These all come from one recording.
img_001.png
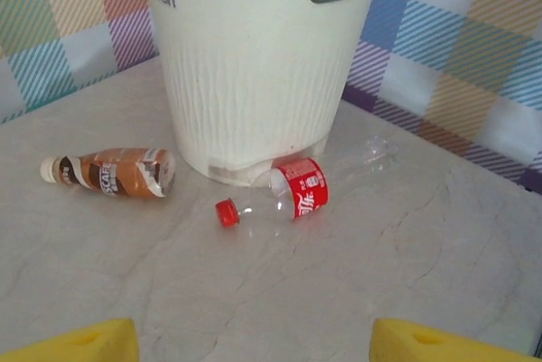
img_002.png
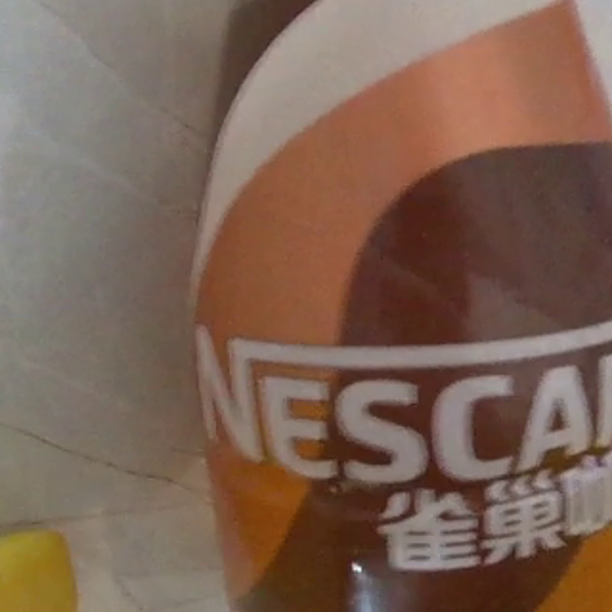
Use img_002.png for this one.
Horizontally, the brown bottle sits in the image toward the right.
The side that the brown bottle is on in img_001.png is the left.
